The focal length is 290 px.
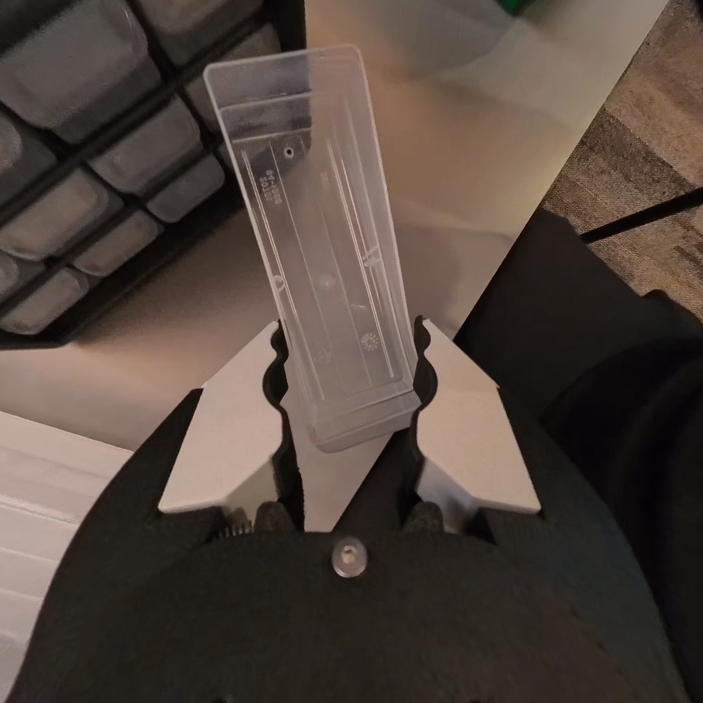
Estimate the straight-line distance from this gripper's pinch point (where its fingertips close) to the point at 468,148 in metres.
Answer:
0.23

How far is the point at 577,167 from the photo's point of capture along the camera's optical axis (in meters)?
1.00

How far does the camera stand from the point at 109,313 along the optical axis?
247 millimetres

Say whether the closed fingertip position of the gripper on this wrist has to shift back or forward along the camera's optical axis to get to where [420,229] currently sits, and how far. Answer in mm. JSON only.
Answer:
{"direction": "forward", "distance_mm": 119}

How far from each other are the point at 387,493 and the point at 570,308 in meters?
0.27

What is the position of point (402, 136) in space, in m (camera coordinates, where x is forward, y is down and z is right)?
(0.264, -0.193, 0.045)

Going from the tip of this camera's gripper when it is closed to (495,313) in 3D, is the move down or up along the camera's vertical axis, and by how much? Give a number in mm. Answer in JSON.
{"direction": "up", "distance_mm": 22}

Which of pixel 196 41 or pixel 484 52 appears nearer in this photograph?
pixel 196 41

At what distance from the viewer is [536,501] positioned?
0.06 meters

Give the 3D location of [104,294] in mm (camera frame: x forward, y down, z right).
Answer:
(225, -44, -189)

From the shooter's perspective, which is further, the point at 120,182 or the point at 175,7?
the point at 120,182

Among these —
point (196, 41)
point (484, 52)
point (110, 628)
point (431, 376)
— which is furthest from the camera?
point (484, 52)

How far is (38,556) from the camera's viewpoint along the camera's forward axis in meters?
0.25

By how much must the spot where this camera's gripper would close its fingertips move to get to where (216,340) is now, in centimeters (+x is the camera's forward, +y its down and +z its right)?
(10.5, 0.6, -11.7)

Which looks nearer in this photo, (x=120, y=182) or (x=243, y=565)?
(x=243, y=565)

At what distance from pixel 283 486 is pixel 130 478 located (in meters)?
0.03

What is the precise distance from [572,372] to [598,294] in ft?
0.32

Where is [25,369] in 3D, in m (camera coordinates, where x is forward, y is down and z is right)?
(0.242, 0.015, -0.267)

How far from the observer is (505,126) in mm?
273

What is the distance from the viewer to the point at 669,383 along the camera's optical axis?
211 millimetres

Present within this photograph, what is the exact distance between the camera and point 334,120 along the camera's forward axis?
0.448ft

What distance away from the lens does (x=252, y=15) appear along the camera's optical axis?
0.462 ft

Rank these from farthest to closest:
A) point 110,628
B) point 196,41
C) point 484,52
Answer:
point 484,52 → point 196,41 → point 110,628

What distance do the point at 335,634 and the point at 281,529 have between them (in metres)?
0.02

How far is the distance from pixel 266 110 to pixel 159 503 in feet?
0.51

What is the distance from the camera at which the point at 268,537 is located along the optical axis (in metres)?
0.05

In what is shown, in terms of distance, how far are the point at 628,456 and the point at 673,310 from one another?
0.24 m
